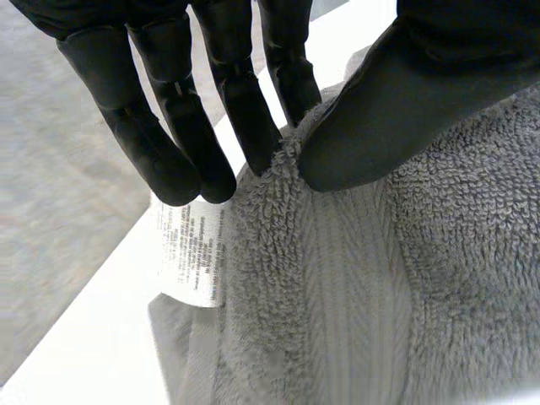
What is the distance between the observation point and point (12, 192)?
47.5cm

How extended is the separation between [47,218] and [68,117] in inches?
6.45

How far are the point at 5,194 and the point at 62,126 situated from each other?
0.13 metres

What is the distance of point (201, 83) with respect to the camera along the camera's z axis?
694mm

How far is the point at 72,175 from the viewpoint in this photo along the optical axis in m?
0.53

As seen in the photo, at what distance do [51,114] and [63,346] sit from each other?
1.130 feet

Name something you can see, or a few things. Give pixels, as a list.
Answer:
- label (190, 257)

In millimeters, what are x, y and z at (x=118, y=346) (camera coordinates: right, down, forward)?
(-173, 160, 374)

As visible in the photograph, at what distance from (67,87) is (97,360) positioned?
0.42 meters

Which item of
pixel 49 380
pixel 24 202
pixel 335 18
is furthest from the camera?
pixel 335 18

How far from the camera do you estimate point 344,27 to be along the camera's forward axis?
2.214 feet

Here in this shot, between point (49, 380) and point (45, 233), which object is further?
point (45, 233)

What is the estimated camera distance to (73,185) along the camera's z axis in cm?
52.9

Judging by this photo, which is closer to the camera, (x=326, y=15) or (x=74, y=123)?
(x=74, y=123)

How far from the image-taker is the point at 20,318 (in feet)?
1.57

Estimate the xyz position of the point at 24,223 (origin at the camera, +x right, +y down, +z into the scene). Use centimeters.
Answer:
(-36.3, 2.6, 48.4)

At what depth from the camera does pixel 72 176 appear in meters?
0.53

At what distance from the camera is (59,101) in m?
0.52
